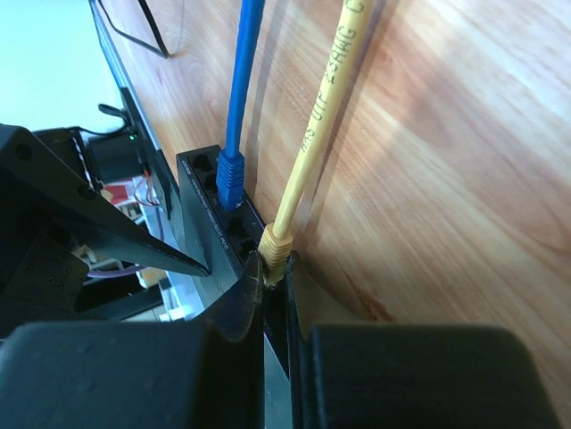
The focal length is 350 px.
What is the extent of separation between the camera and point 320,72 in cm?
9.8

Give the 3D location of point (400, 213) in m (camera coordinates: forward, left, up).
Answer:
(0.087, -0.030, 0.000)

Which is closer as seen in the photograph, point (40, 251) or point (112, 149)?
point (40, 251)

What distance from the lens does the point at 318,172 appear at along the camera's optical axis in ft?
0.38

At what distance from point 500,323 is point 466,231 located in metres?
0.02

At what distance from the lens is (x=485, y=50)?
5.7 centimetres

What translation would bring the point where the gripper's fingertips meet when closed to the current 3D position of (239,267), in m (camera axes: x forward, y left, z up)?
(0.006, 0.018, -0.004)

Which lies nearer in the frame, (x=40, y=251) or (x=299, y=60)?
(x=299, y=60)

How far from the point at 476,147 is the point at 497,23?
0.067 feet

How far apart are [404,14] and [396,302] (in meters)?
0.07

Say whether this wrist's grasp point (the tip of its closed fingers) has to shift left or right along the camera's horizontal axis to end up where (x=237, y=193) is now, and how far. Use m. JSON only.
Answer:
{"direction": "left", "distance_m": 0.020}

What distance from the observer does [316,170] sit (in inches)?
4.54

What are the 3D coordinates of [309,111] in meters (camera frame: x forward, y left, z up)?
(0.109, -0.009, 0.032)

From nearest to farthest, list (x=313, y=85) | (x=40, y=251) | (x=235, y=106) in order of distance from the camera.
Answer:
(x=313, y=85) → (x=235, y=106) → (x=40, y=251)

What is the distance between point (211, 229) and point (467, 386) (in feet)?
0.49

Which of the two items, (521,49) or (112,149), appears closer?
(521,49)

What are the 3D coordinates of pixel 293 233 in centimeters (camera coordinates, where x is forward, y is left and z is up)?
(14.8, -0.5, -0.9)

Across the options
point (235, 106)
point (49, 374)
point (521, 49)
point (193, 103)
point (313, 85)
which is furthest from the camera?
point (193, 103)

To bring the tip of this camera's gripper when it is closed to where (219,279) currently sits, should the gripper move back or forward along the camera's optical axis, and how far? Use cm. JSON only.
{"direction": "forward", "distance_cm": 3.7}

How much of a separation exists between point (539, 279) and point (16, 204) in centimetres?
20.6

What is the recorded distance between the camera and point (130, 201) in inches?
37.47

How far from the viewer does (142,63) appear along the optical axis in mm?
341

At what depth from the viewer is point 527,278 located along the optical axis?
0.06 m

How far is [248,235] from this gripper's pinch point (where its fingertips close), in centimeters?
2.4

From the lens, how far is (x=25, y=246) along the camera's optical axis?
0.17m

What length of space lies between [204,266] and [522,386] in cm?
19.3

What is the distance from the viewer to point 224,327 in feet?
0.24
